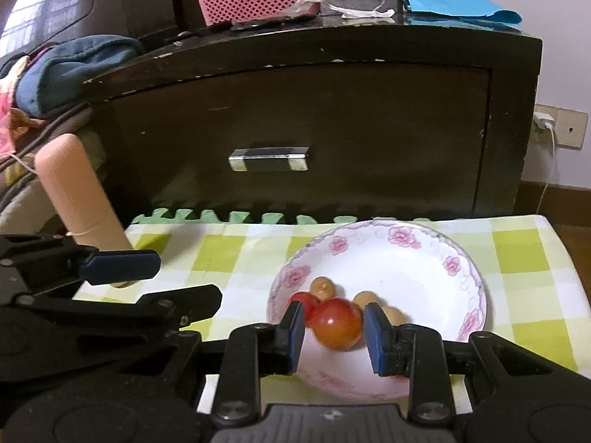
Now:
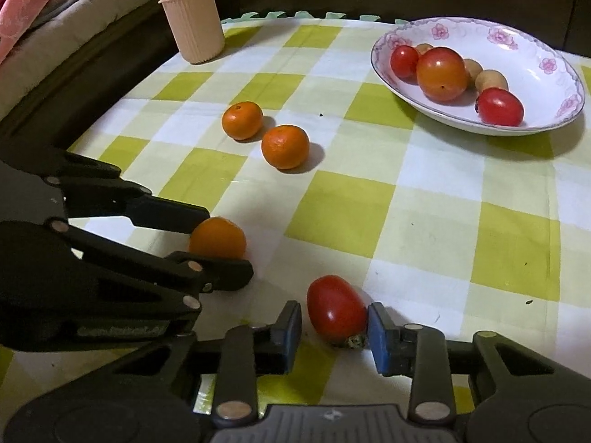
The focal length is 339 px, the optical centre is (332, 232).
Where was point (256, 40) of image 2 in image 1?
[167, 256]
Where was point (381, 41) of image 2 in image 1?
[277, 280]
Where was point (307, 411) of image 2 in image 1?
on the gripper
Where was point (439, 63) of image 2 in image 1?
[330, 321]
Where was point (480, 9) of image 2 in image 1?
[380, 194]
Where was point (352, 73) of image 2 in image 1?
[256, 311]
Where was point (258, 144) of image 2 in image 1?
hidden
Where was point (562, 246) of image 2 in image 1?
out of view
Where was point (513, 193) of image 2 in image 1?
hidden
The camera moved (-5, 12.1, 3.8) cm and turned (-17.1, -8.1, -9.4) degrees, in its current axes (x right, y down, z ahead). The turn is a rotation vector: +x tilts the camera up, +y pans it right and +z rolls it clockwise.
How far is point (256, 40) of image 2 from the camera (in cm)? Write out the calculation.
In image 1: (167, 256)
Lens distortion: too large to triangulate
Depth: about 36.4 cm
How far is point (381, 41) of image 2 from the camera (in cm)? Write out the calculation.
In image 1: (277, 280)
Lens distortion: too large to triangulate
Depth: about 26.7 cm
